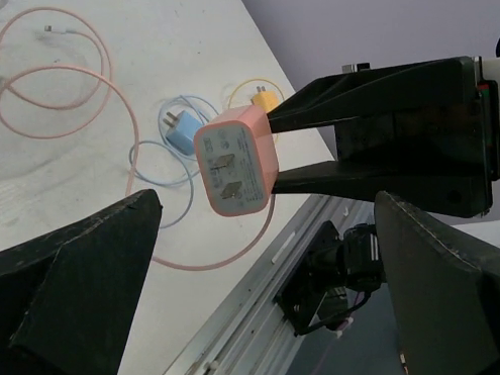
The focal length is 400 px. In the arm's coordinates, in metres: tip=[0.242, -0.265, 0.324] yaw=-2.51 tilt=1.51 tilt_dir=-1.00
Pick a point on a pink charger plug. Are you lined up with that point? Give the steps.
Pink charger plug: at (233, 146)
Where the gripper would land if lowered straight down: (0, 318)
Offset right in the picture: about -0.007 m (measured parallel to the ground, though from here the point appears right of the landing spot)
Offset up in the picture: about 0.028 m
Picture right, in the arm's axes = (cos(yaw), sin(yaw)) = (cos(-2.51), sin(-2.51)) = (-0.807, -0.590)
Picture up, in the arm's axes = (-sin(yaw), cos(yaw)) = (0.590, -0.807)
Move = offset right * picture right + offset up * picture up = -0.007 * (-0.807, -0.590) + 0.028 * (0.590, -0.807) = (0.022, -0.018) m
Goal = tip + move = (0.242, -0.265) + (0.022, -0.018) = (0.264, -0.283) m
Length of the move = sqrt(0.022^2 + (-0.018)^2) = 0.028 m
Lined up (within 0.02 m)? 0.028 >= 0.02, so no
